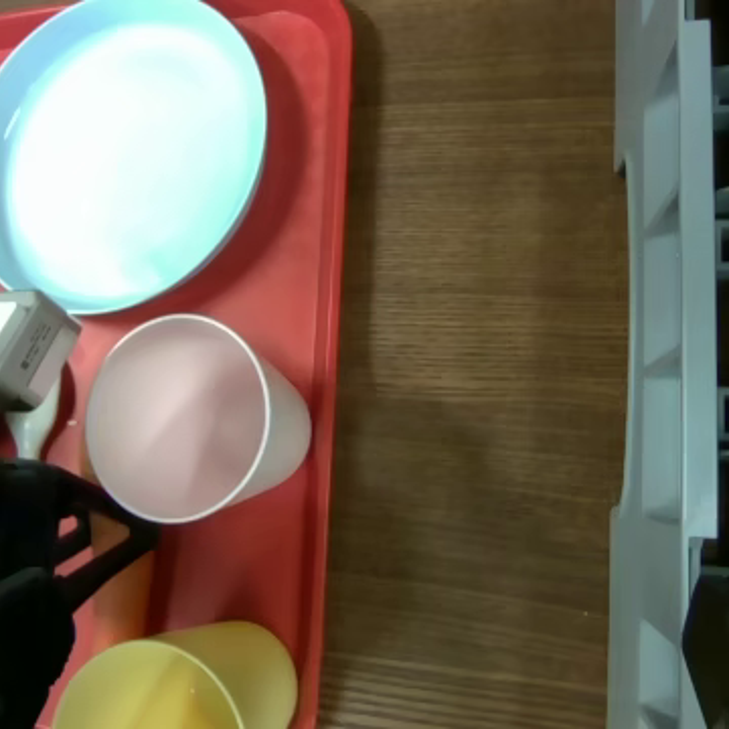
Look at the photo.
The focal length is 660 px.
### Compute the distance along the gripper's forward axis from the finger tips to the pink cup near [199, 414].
20.0 cm

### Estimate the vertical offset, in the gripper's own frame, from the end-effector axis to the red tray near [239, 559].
down by 14.4 cm

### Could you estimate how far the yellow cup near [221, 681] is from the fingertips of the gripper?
15.1 cm

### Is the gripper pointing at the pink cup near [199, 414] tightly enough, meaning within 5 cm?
no

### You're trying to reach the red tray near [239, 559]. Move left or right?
left

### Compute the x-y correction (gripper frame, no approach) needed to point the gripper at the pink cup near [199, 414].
left by 8.2 cm, then down by 7.9 cm

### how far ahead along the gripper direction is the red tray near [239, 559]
17.4 cm

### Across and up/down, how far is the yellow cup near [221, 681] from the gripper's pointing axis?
left by 5.0 cm, then down by 11.6 cm

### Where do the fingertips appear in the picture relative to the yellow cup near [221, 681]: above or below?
above

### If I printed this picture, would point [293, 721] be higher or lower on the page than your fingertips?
lower

